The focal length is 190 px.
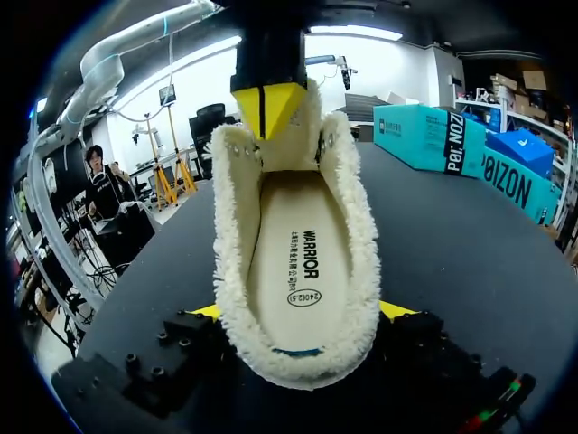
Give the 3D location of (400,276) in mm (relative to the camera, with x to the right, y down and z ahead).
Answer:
(75, 34, 126)

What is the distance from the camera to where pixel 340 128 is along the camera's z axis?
9.7cm

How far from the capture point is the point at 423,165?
1.087 feet

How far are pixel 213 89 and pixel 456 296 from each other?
3511 millimetres

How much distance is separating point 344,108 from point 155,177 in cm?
321.8

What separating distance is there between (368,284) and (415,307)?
0.07 metres

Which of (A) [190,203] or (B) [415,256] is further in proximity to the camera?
(A) [190,203]

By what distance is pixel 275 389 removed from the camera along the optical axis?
0.07 metres

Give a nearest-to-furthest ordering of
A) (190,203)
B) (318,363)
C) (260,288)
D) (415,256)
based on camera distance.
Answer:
1. (318,363)
2. (260,288)
3. (415,256)
4. (190,203)

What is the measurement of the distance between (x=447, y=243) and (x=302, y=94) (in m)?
0.18

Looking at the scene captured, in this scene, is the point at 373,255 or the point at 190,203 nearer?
the point at 373,255

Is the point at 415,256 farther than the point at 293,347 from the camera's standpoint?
Yes

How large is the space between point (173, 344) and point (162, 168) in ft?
10.79

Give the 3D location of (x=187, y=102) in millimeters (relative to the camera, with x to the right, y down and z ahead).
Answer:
(-1908, -2148, 2218)

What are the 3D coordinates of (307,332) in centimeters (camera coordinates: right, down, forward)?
(0.3, 4.4, 7.4)

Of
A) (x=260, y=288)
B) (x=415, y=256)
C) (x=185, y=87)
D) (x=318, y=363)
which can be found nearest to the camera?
(x=318, y=363)

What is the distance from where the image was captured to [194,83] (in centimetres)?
205.7

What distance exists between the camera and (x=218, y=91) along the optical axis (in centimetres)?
225.3

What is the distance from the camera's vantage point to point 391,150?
45.2cm

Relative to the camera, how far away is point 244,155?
12.0 centimetres

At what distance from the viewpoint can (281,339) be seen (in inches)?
2.80

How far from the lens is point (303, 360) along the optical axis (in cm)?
5.1

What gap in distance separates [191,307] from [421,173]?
432 millimetres
